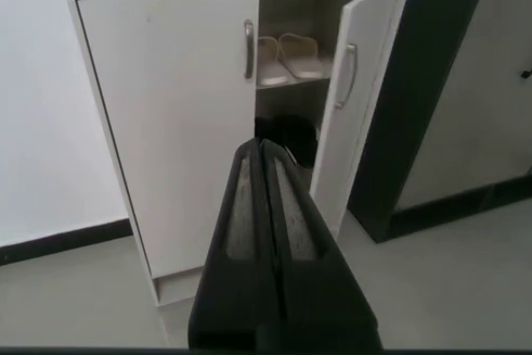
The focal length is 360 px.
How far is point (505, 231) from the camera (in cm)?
103.4
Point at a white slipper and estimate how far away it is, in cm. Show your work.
Position in the image: (299, 58)
Opposite edges: (279, 57), (317, 54)
Apparent size = √((317 - 279)² + (57 - 54)²) = 38 px
True size ≈ 7.6 cm
Distance = focal length · true size / apparent size = 360 · 7.6 / 38 = 72.0 cm
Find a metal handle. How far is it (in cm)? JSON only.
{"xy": [248, 22], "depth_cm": 47.1}
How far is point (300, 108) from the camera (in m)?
0.90
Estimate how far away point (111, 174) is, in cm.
86.5
